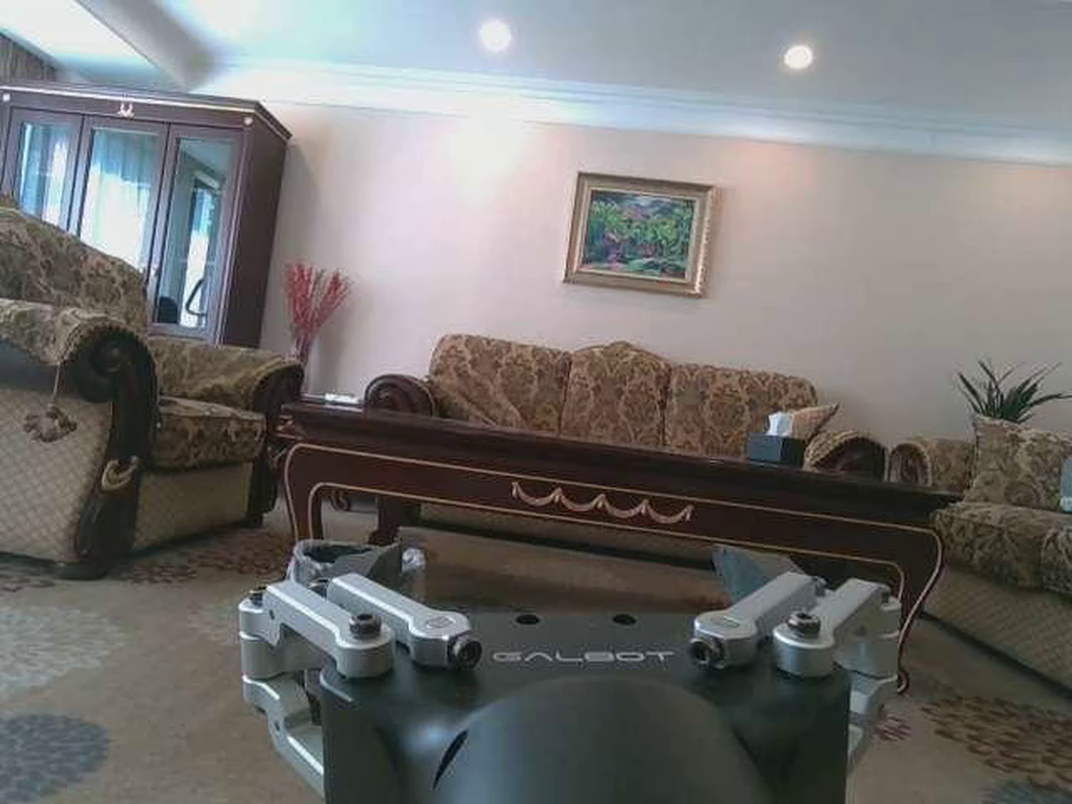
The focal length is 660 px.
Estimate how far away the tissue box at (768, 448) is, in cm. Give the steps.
Real size ~ 15.8 cm
Endpoints: (746, 446), (802, 453)
Size in the image = sqrt((802 - 746)**2 + (453 - 446)**2) = 56 px
Distance = focal length * real size / size in the image = 660 * 15.8 / 56 = 186.2 cm
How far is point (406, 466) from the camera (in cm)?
166.0
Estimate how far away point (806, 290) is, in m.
3.598
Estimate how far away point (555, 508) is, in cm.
162.5
